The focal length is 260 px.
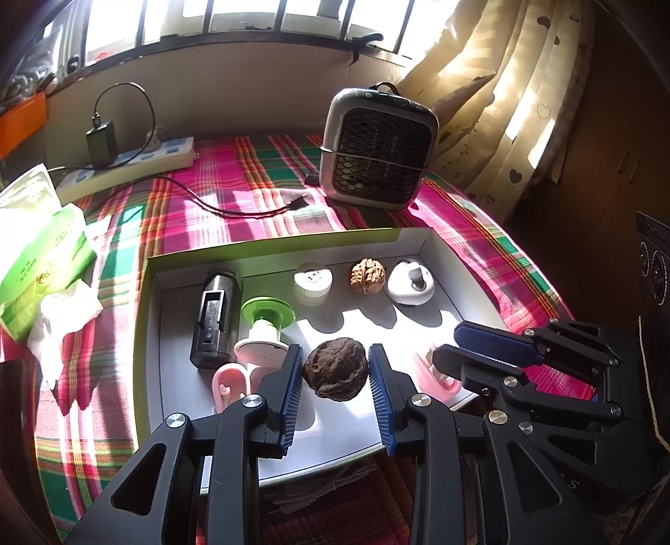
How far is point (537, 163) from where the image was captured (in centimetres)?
56.9

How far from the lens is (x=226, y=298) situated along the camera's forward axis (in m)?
0.152

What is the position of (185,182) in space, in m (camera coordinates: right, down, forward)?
(-0.188, -0.130, 0.268)

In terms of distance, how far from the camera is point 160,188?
25.2 cm

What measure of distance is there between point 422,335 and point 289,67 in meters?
0.523

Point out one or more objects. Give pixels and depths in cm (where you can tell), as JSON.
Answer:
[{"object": "power strip", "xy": [126, 167]}, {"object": "dark brown walnut", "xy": [336, 368], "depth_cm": 10.2}, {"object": "green tissue pack", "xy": [37, 251]}, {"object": "white round holder", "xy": [410, 281], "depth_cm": 19.6}, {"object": "pale walnut", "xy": [368, 276], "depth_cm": 18.6}, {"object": "small grey heater", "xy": [376, 147], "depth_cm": 23.1}]

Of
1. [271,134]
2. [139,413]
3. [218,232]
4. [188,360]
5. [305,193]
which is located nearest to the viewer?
[139,413]

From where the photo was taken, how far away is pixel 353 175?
253 millimetres

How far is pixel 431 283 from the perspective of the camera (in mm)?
197

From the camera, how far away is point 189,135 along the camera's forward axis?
1.285ft

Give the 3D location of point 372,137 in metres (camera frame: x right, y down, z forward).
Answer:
(0.037, -0.146, 0.224)

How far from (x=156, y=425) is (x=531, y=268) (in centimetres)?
44.2

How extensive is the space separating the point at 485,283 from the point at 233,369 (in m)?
0.256

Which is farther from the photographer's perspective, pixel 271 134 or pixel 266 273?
pixel 271 134

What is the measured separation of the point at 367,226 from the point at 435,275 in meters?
0.088

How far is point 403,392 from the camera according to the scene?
0.083 m

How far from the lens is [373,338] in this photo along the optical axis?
0.178m

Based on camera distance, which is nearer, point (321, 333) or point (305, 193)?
point (321, 333)
